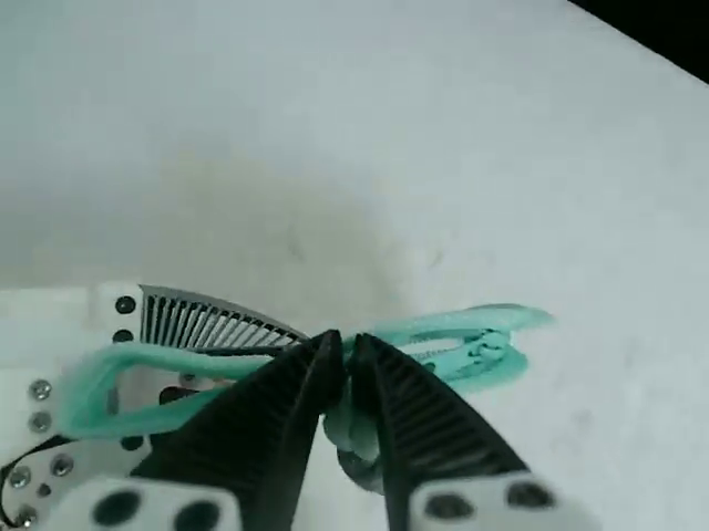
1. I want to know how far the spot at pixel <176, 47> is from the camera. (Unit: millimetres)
381
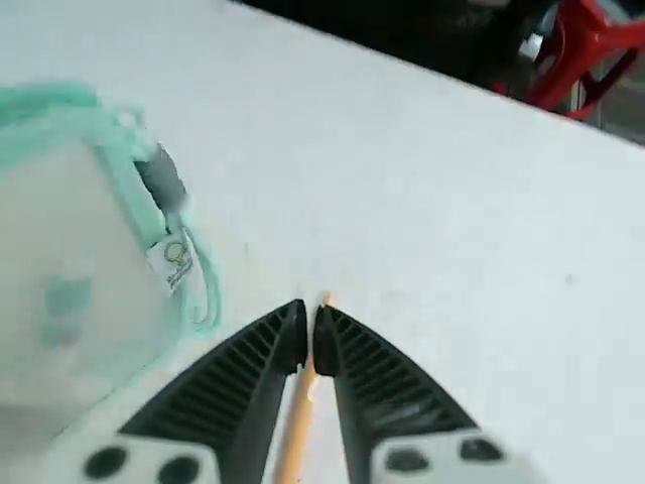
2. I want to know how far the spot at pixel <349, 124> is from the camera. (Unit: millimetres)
401
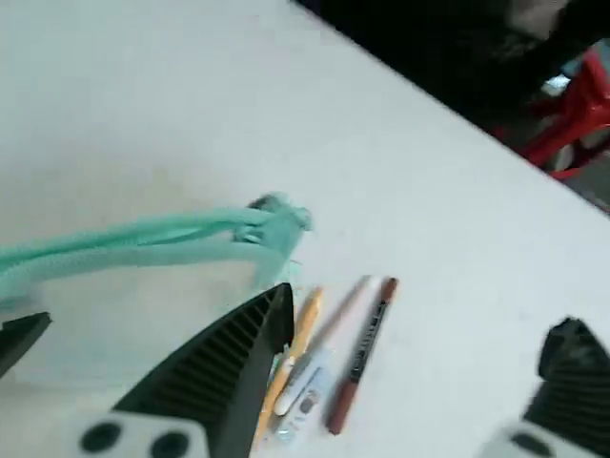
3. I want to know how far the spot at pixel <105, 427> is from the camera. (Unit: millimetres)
76
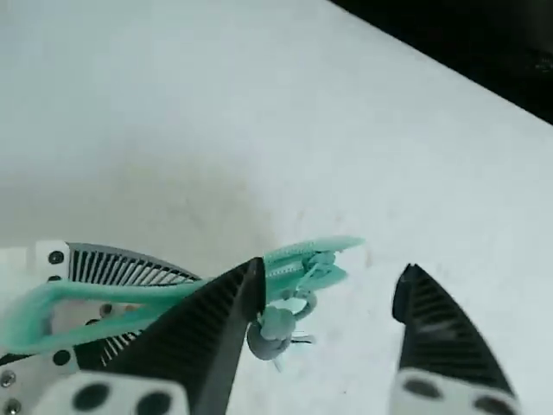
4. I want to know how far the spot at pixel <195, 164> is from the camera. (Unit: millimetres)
378
